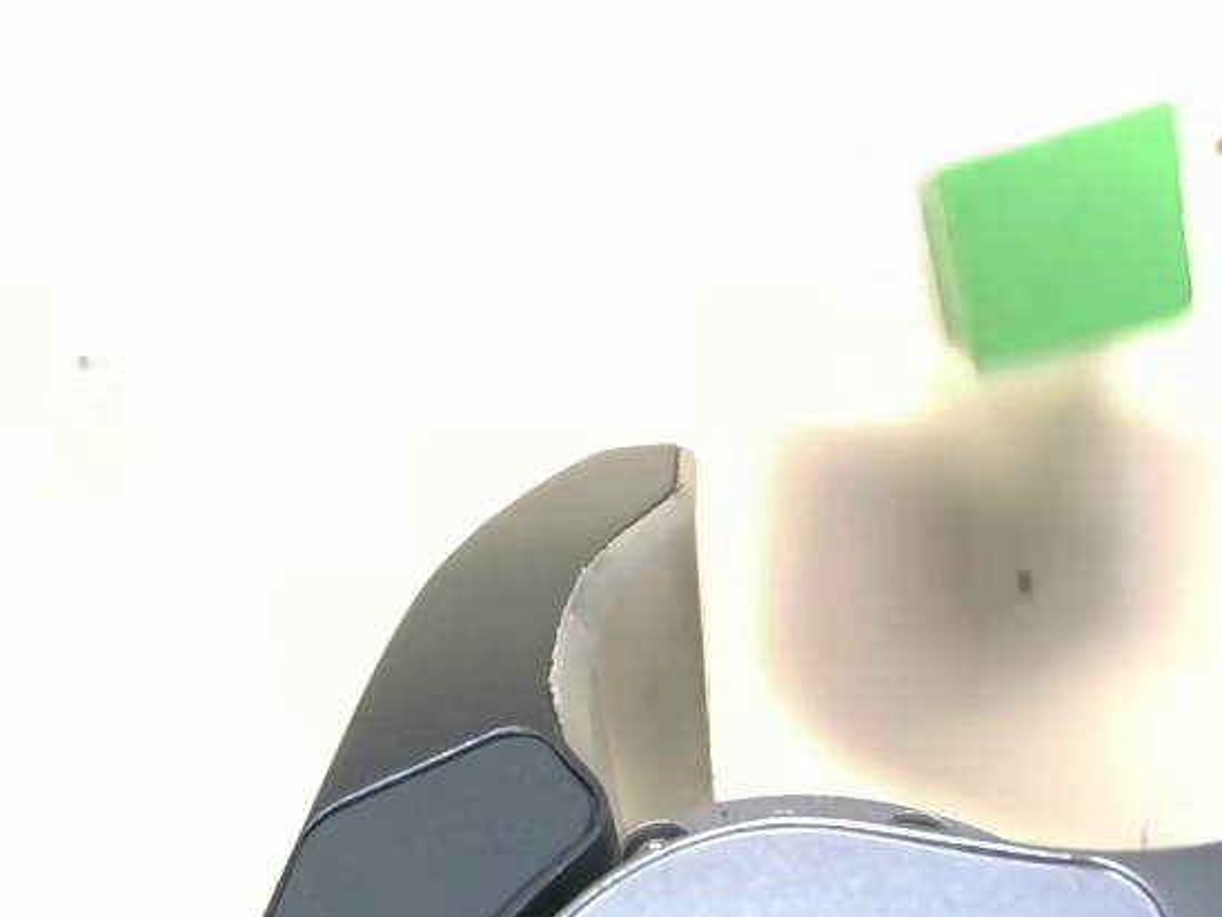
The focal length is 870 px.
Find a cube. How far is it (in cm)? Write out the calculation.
Location: (1060, 241)
Edges: (1037, 141), (1093, 343)
Size in pixels = √((1093 − 1037)² + (343 − 141)²) = 210 px
Physical size ≈ 3.8 cm
Depth = focal length × physical size / size in pixels = 870 × 3.8 / 210 = 15.7 cm
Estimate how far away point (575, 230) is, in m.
0.211
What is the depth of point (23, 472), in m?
0.260
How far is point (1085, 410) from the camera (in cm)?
20.8
